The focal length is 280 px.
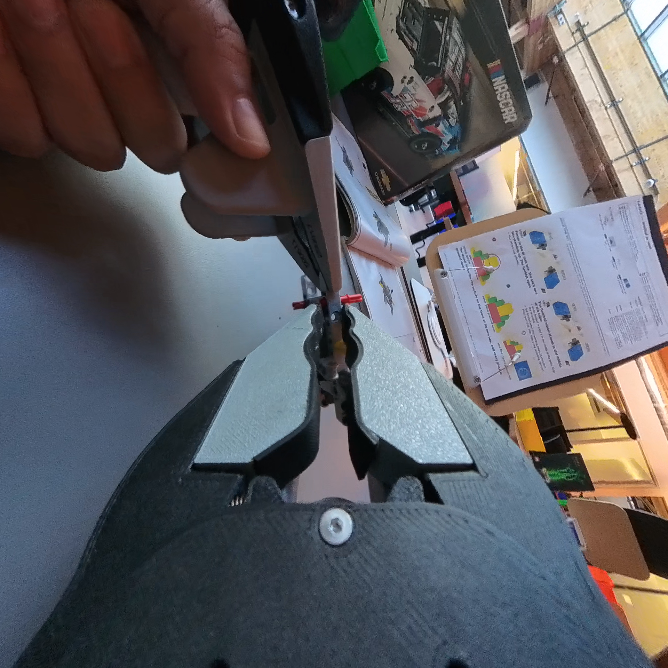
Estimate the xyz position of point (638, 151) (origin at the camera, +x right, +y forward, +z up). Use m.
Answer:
(5.024, 4.617, 3.006)

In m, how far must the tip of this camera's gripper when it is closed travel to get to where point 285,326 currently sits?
0.044

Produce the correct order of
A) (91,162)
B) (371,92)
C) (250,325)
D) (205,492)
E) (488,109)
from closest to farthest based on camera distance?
(205,492), (91,162), (250,325), (488,109), (371,92)

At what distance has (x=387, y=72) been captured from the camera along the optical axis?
1.642ft

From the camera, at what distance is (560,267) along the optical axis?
1.631ft

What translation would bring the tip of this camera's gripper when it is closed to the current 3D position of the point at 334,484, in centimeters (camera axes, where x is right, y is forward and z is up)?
(0.1, 5.9, -12.7)

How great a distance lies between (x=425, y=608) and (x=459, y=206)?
2.086 meters

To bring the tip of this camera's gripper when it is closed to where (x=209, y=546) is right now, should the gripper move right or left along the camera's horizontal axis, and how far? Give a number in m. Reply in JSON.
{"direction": "left", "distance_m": 0.020}

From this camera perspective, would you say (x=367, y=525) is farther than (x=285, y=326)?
No

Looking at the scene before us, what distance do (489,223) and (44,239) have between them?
0.579 metres

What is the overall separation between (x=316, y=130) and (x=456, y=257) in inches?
17.95

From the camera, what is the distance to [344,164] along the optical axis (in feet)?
1.394

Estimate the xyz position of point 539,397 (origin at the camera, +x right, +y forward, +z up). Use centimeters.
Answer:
(36.0, 49.0, -11.1)

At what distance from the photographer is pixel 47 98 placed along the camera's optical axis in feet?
0.284

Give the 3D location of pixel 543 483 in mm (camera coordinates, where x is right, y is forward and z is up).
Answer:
(45, 61, -33)

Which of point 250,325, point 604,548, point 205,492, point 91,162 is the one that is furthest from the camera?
point 604,548

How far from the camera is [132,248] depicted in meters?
0.136

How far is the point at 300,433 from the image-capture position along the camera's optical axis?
7.1cm

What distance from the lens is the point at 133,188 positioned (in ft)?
0.478

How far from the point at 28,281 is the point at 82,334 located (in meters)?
0.024

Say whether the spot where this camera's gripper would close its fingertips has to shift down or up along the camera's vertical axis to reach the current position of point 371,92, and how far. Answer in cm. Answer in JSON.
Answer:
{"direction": "up", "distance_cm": 43.4}

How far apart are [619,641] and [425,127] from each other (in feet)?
2.070

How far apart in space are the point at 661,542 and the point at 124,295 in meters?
2.108

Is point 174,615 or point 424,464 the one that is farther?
point 424,464

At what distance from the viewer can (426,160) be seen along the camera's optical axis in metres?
0.514

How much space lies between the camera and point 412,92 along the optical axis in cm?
49.4

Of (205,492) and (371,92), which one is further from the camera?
(371,92)
